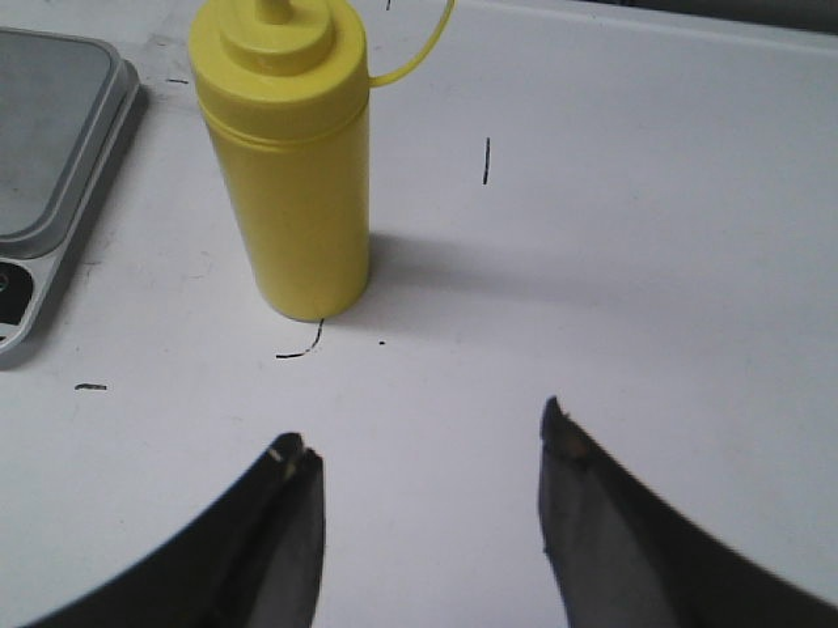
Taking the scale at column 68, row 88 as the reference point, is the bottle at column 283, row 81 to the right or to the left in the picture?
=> Right.
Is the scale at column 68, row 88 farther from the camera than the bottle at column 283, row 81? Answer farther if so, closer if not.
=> Farther.
